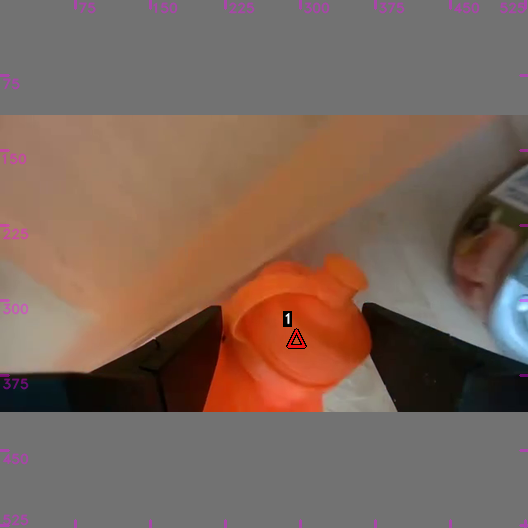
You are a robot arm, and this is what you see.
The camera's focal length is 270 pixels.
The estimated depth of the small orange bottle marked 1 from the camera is 9 cm.
